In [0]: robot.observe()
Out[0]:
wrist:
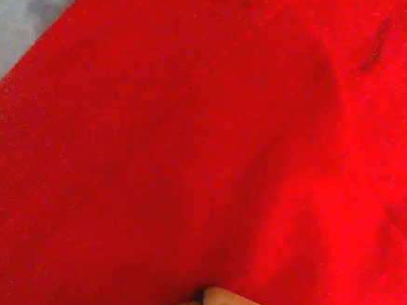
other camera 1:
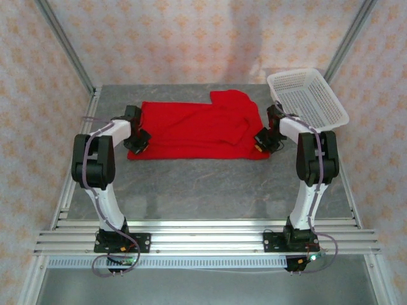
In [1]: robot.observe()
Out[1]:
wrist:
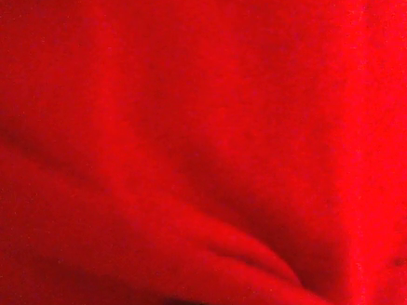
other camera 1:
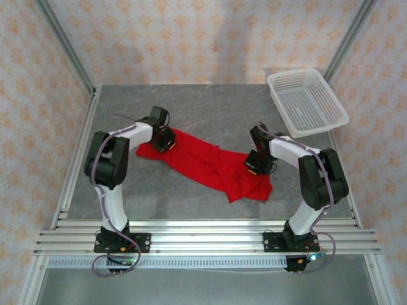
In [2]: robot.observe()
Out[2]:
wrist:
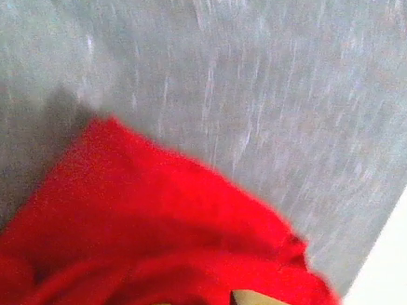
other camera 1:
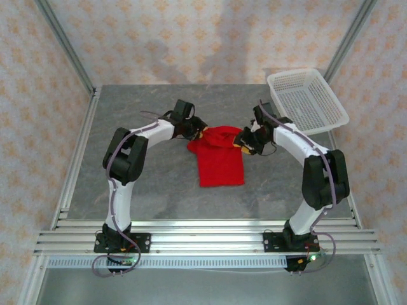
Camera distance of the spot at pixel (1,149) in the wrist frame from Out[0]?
Around 75 mm.

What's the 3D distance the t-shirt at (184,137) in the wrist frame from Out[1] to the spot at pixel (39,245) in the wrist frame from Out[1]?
Best guess: 39 mm.

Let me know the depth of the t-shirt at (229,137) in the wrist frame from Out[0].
Roughly 91 mm from the viewpoint.

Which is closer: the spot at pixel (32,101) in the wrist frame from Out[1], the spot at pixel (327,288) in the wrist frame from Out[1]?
The spot at pixel (32,101) in the wrist frame from Out[1], I think.

